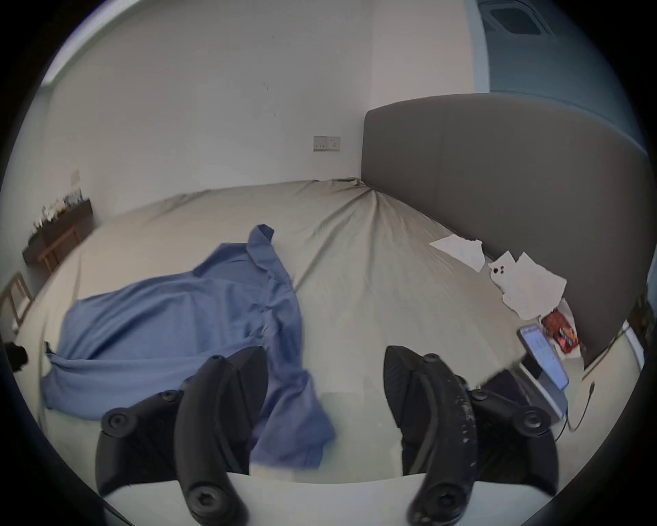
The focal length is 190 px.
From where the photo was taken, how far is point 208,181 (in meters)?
1.03

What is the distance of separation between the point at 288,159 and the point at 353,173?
18.19 inches

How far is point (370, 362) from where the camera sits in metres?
0.23

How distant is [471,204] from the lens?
1.578ft

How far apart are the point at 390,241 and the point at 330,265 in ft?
0.66

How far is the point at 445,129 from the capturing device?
48.3 centimetres

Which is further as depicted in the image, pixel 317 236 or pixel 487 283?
pixel 317 236

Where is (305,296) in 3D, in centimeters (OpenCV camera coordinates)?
(-4.0, 5.6, 33.0)

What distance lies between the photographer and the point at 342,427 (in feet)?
0.53

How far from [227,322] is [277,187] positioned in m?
0.96

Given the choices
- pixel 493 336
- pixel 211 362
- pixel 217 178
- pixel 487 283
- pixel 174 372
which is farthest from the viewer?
pixel 217 178

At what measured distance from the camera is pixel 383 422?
0.538 ft

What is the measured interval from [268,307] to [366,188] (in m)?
0.98

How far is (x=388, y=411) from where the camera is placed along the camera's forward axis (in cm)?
17.4

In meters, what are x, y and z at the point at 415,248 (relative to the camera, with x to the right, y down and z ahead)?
(0.233, -0.041, 0.484)

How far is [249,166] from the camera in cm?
106.6

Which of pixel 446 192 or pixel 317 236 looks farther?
pixel 446 192

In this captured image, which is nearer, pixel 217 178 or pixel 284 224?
pixel 284 224

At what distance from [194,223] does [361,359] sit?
726mm

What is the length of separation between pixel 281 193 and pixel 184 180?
735 millimetres

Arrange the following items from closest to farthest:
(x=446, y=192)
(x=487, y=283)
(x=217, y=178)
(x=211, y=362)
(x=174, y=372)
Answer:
(x=211, y=362) < (x=174, y=372) < (x=487, y=283) < (x=446, y=192) < (x=217, y=178)

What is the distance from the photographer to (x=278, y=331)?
0.24m

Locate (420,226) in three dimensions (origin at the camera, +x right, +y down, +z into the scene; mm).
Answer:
(311, -126, 607)
